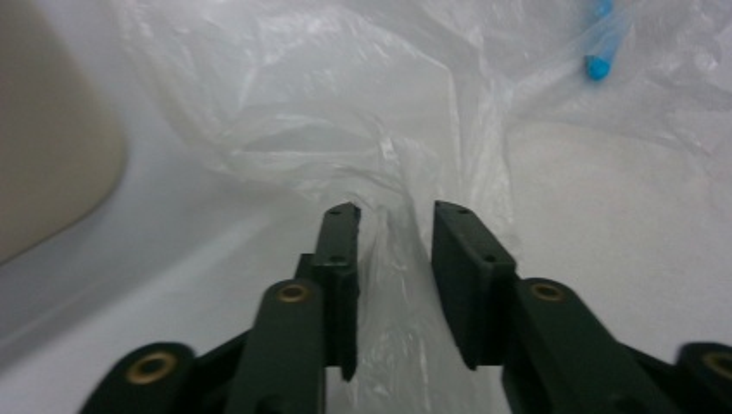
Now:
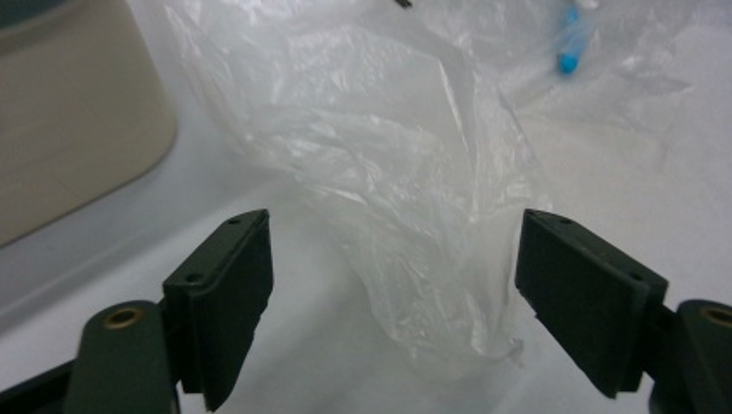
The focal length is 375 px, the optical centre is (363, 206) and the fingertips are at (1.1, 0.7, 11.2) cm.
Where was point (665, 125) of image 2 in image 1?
[710, 143]
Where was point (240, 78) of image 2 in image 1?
[203, 68]
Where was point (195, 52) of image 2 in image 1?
[144, 32]
